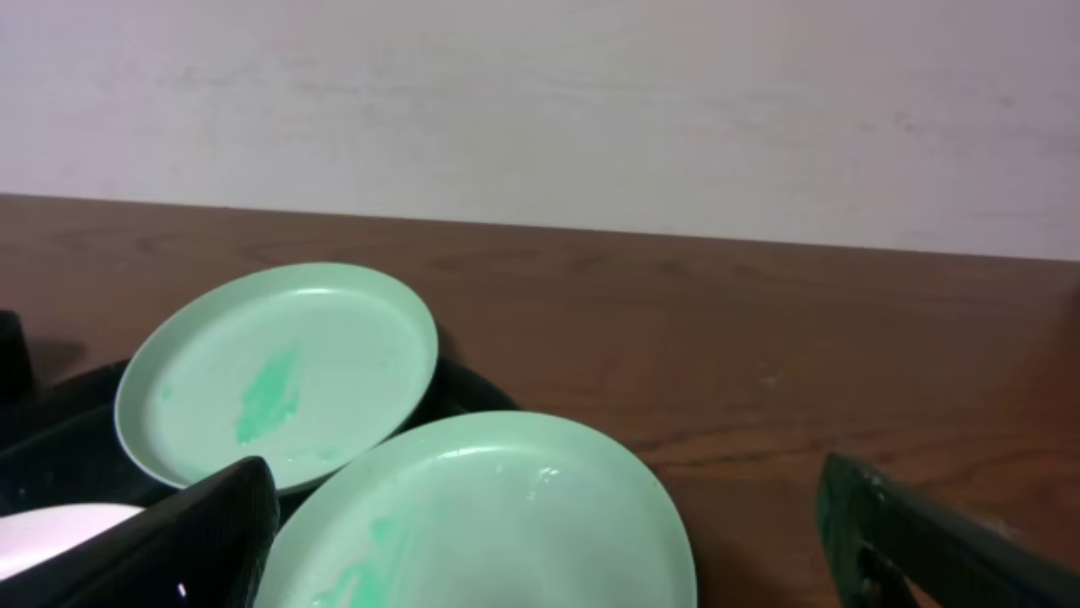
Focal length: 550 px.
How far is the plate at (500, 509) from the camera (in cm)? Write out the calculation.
Physical size ≈ 17.8 cm
Edges: (299, 510), (675, 510)
Size in the image = 675 - 299 = 376 px
Depth = focal length * physical size / size in the image = 550 * 17.8 / 376 = 26.0 cm
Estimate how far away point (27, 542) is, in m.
0.249
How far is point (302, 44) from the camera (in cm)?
53.7
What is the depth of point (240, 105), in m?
0.574
